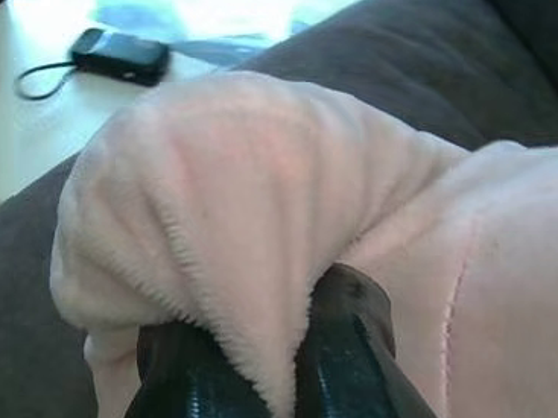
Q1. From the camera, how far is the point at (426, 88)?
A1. About 18.2 inches.

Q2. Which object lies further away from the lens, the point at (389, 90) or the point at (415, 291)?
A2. The point at (389, 90).

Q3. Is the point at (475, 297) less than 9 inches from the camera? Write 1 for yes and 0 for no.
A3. 1

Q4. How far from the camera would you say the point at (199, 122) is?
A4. About 3.1 inches.

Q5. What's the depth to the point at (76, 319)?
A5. About 3.5 inches.

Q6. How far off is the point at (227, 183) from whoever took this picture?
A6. About 2.9 inches.

